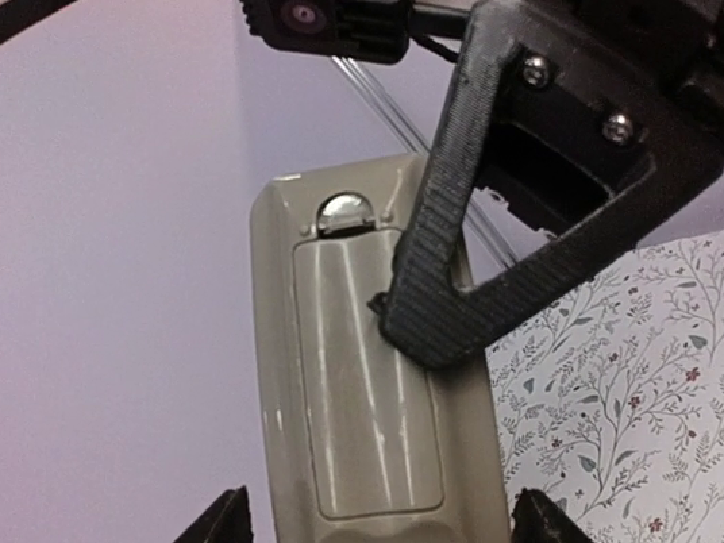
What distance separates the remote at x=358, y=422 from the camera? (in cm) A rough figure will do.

about 8cm

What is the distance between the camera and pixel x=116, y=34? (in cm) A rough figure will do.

about 63cm

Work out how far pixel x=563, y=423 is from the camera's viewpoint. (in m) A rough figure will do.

about 0.51m

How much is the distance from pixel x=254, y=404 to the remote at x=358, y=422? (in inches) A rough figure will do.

about 24in

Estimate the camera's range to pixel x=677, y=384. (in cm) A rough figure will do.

about 42cm

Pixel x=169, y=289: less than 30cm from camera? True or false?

false

